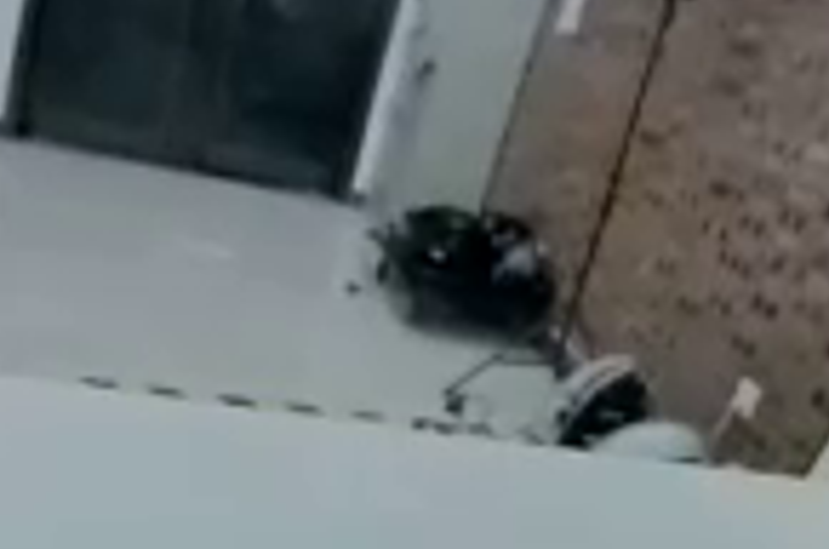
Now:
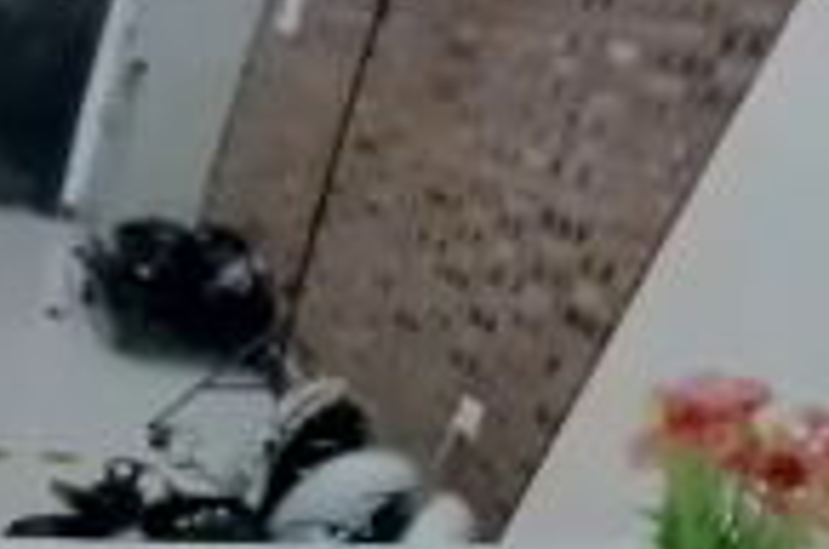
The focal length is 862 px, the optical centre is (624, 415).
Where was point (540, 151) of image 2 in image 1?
[824, 147]
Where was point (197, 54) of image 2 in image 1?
[481, 53]
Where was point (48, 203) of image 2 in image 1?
[340, 189]
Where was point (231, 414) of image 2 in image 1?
[520, 386]
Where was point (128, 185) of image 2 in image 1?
[417, 175]
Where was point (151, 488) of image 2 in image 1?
hidden
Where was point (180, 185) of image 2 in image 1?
[466, 175]
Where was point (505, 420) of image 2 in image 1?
[782, 402]
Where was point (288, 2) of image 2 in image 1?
[568, 4]
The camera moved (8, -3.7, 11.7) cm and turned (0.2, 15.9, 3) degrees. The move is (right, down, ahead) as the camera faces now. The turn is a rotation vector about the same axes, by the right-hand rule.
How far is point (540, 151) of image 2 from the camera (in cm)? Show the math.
In image 1: (824, 147)
Lens distortion: too large to triangulate
Depth by eye: about 208.0 cm
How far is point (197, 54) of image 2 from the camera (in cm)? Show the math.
In image 1: (481, 53)
Lens distortion: too large to triangulate
Depth by eye: about 353.0 cm
